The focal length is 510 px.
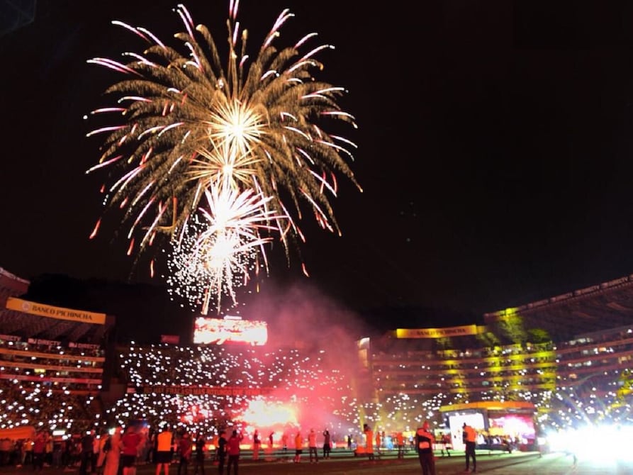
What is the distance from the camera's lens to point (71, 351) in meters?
77.1

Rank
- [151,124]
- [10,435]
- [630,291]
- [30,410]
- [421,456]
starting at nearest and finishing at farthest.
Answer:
[421,456], [151,124], [10,435], [30,410], [630,291]

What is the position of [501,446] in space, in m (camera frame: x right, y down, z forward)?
(13.06, 14.74, 35.97)

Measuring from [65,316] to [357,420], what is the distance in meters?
45.4

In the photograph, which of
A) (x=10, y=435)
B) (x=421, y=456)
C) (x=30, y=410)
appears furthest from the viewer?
(x=30, y=410)

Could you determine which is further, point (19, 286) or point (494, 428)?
point (19, 286)

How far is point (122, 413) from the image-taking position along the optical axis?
6475cm

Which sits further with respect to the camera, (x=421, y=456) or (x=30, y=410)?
(x=30, y=410)

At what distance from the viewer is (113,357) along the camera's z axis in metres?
79.8

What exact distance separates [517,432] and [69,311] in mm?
61600

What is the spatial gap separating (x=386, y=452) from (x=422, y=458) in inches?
949

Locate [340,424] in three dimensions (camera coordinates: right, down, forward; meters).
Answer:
(3.60, 27.88, 76.06)

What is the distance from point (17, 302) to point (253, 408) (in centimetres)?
3470

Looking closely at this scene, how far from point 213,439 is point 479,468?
129 feet

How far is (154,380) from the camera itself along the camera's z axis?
76.1m

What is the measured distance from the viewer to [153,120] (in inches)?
909

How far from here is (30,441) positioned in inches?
1396

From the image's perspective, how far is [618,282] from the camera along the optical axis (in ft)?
248

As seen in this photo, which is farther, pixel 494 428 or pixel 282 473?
pixel 494 428

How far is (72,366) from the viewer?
75875mm

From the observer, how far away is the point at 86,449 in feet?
64.3

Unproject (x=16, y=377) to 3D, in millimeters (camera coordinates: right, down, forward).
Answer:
(-40385, 18856, 68625)

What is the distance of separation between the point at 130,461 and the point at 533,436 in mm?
31687
